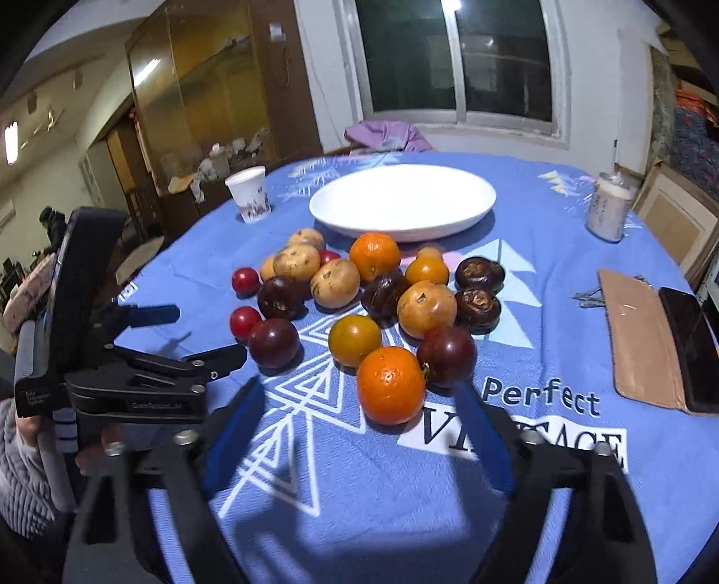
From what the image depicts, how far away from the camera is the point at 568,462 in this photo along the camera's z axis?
5.2 cm

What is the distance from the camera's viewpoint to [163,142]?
134.6 cm

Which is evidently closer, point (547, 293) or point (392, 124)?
point (547, 293)

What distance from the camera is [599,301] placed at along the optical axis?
200mm

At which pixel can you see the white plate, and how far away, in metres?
(402,202), 0.401 metres

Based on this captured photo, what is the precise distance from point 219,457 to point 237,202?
45.2 cm

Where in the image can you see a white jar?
(608, 211)

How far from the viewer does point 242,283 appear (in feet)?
0.902

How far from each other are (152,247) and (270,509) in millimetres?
1950

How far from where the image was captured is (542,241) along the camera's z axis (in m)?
0.291

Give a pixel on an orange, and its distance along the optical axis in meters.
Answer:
[391, 386], 0.140 meters

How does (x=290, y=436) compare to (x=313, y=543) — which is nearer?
(x=313, y=543)

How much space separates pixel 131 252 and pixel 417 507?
7.480ft

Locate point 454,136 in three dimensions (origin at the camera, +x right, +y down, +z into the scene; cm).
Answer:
(49.2, -81.9, 123.6)

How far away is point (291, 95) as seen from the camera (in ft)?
3.751

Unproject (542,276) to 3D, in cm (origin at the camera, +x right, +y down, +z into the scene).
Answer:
(18.8, -1.8, 24.2)

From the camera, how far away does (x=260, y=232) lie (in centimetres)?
40.9

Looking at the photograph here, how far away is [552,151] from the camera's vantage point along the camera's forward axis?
103.0 centimetres

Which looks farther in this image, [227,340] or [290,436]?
[227,340]

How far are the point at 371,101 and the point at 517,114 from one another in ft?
2.723
